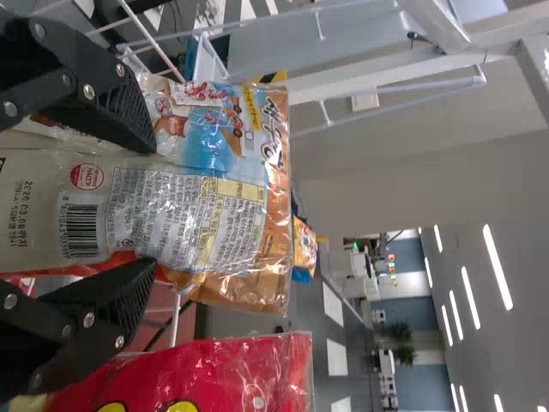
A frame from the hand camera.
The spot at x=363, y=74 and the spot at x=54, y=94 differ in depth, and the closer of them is the spot at x=54, y=94.
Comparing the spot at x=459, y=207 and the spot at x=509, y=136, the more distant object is the spot at x=459, y=207.
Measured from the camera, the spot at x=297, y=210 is 1.37 m away.
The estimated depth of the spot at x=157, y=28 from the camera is 2.10 m.
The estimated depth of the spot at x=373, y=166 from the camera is 1.46 m.
